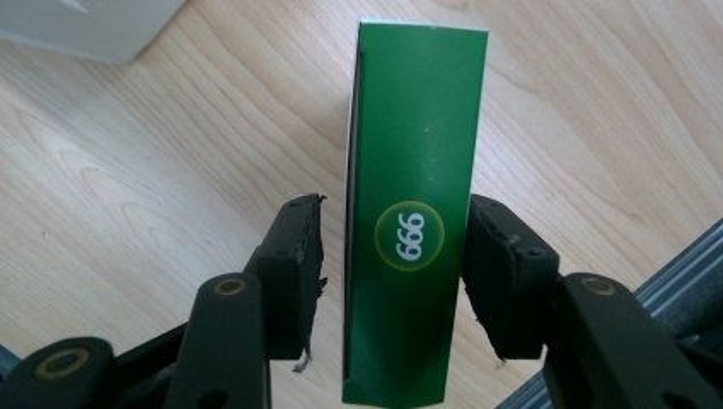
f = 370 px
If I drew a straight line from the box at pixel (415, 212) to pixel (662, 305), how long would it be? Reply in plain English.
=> Estimated: 25.5 cm.
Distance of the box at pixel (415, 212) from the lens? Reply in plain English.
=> The camera is 8.6 cm from the box at pixel (415, 212).
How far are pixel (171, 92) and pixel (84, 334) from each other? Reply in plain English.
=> I'd say 16.6 cm.
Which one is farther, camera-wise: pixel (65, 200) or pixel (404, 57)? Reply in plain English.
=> Pixel (65, 200), I'd say.
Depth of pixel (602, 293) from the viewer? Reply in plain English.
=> About 6.6 cm from the camera.
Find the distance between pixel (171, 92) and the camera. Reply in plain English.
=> Pixel (171, 92) sits about 21.0 cm away.
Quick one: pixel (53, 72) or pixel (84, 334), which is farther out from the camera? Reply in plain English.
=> Pixel (84, 334) is deeper.
